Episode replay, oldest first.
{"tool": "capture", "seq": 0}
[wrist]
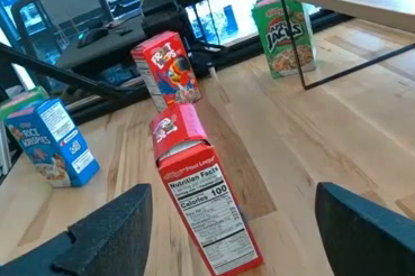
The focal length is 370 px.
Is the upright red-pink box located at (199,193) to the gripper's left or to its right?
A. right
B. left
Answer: B
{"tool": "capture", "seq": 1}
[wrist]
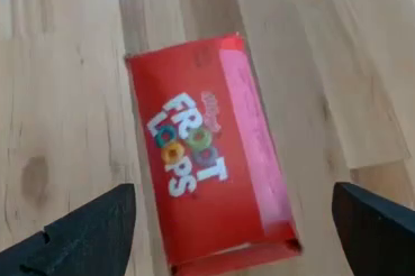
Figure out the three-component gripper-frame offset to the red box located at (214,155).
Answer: left by 8 mm; up by 14 mm; back by 1 mm
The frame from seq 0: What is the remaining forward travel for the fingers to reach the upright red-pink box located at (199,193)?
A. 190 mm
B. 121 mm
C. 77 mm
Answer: B
